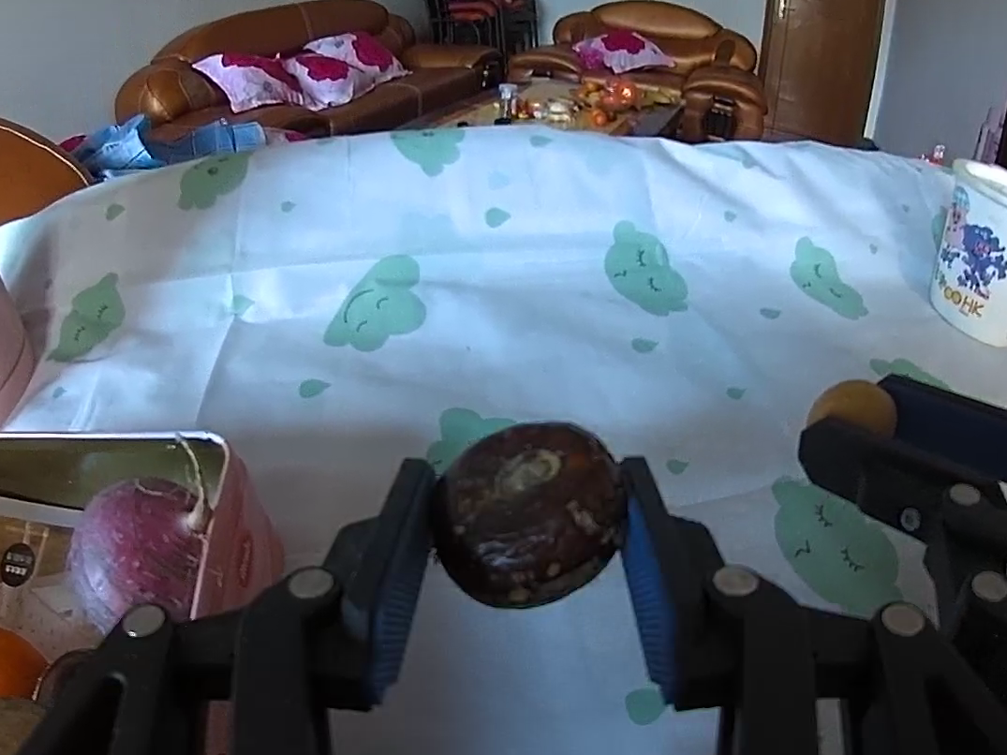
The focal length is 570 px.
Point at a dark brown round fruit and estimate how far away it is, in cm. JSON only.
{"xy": [532, 525], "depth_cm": 9.6}
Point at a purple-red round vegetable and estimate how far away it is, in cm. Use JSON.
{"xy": [141, 564], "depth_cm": 10.6}
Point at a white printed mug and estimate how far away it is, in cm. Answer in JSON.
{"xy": [999, 266], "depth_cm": 25.2}
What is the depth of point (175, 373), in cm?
23.3
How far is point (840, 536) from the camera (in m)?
0.174
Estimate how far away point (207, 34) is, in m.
2.104
